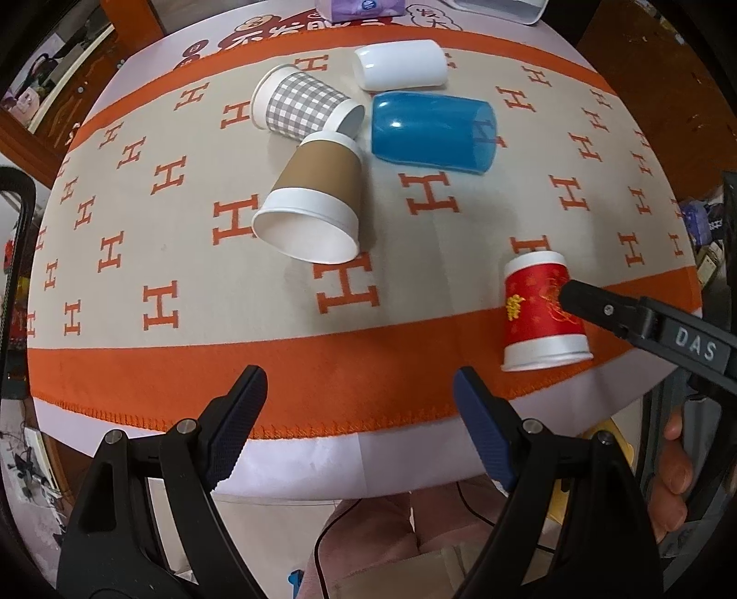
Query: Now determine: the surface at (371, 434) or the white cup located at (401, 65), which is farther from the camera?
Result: The white cup located at (401, 65)
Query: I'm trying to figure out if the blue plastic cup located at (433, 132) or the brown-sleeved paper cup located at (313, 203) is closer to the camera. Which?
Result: The brown-sleeved paper cup
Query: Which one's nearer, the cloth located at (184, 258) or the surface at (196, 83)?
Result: The cloth located at (184, 258)
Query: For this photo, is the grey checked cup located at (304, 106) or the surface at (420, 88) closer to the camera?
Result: The grey checked cup located at (304, 106)
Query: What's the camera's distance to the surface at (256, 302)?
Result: About 21.6 cm
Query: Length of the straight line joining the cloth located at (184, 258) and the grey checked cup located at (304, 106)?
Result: About 17.1 cm
